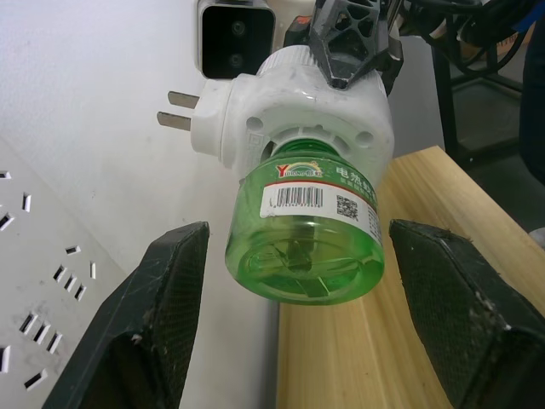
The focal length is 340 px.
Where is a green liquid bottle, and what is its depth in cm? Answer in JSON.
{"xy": [305, 246], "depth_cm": 8.7}
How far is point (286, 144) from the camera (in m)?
0.11
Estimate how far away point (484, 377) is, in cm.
6.3
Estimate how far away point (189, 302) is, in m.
0.09
